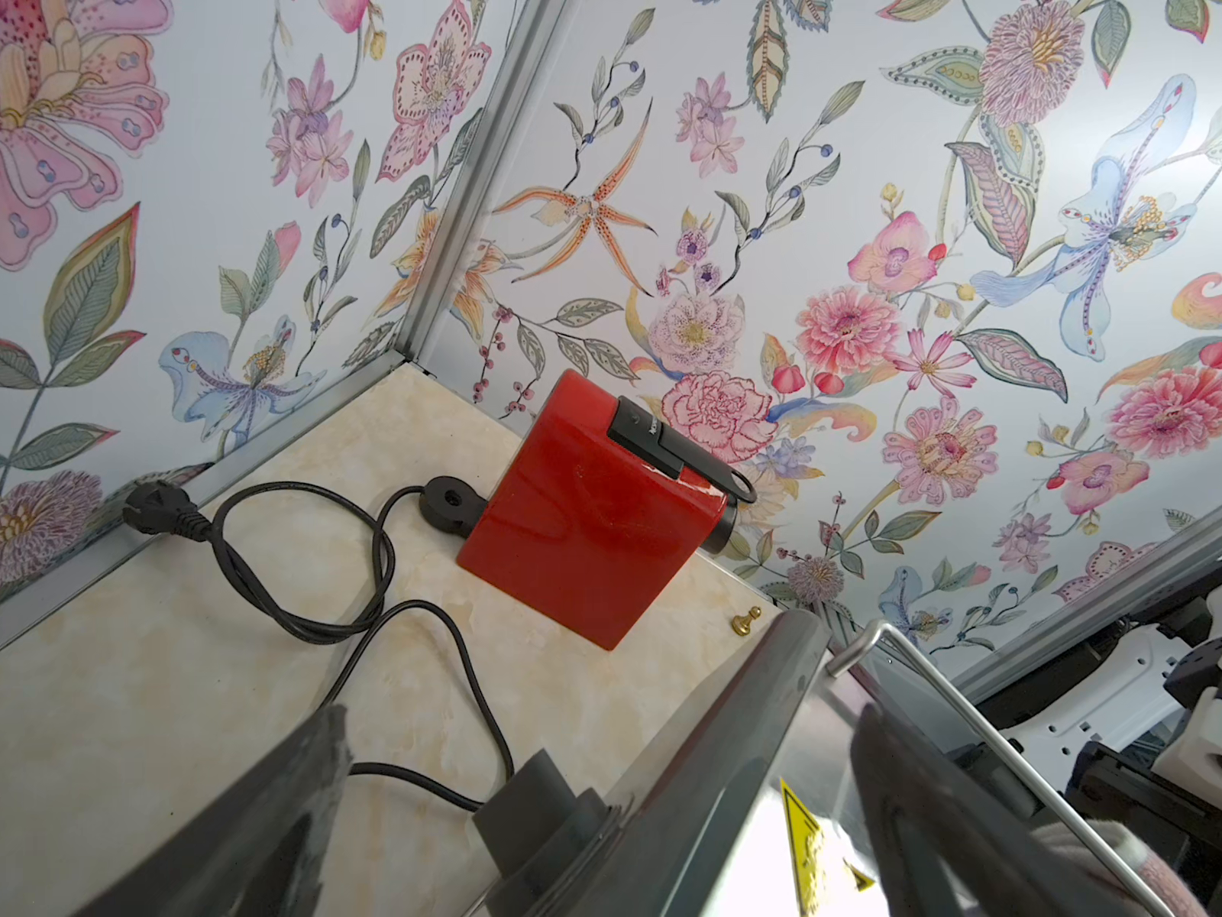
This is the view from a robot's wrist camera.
Would a ruler show the red coffee machine as wider than 0.072 m? Answer in JSON.
Answer: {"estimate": true}
what is distance of the plug near (159, 510) to the camera
(Unit: m) Answer in JSON.
Answer: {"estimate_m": 0.352}
depth of the red coffee machine
(Unit: m) Answer in JSON.
Answer: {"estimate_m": 0.448}
